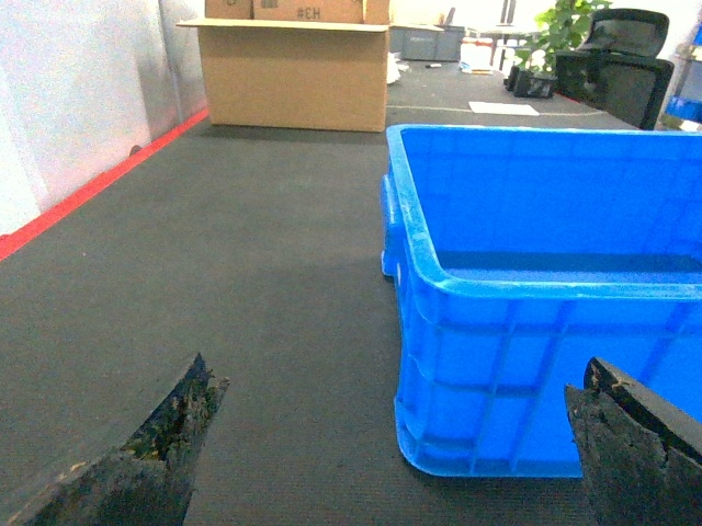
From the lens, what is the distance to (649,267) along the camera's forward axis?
1.805ft

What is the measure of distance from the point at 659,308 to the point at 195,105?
4.239ft

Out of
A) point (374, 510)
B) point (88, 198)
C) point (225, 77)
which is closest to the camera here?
point (374, 510)

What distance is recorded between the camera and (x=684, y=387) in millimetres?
264

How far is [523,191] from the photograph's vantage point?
1.715 feet

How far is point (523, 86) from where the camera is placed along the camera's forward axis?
5.441 ft

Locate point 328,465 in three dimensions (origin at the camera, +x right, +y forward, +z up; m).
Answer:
(-0.023, 0.320, -0.139)

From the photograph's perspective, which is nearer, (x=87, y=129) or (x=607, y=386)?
(x=607, y=386)

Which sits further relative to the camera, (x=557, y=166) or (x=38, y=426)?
(x=557, y=166)

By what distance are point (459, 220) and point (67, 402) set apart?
0.438 metres

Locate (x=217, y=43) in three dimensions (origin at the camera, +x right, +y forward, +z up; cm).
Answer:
(-32.7, 100.8, 52.9)

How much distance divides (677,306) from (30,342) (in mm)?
521

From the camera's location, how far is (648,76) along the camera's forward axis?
151.8 cm

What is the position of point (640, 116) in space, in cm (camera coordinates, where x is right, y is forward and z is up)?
(100.9, 159.3, 57.1)

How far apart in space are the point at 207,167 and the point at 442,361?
750mm

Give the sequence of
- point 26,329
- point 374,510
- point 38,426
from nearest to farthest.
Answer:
point 374,510
point 38,426
point 26,329

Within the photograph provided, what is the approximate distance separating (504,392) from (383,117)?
0.943 metres

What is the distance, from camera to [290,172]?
857 mm

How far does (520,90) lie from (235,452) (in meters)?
1.728

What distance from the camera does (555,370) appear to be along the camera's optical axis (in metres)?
0.256

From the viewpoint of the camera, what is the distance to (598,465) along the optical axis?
0.094 m

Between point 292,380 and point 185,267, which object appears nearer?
point 292,380

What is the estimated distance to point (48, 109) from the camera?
2.276 feet
